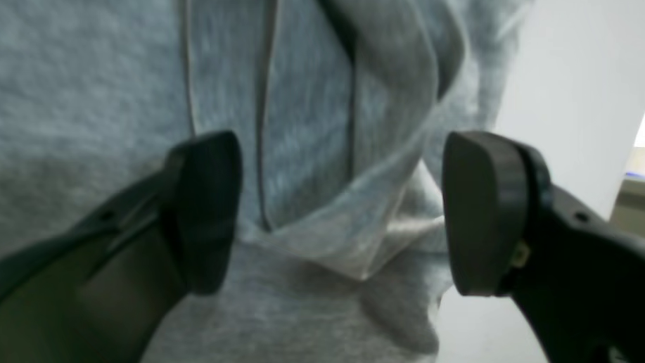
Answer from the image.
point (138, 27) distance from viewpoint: 12.0 cm
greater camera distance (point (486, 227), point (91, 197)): point (91, 197)
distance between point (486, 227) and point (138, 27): 11.4 cm
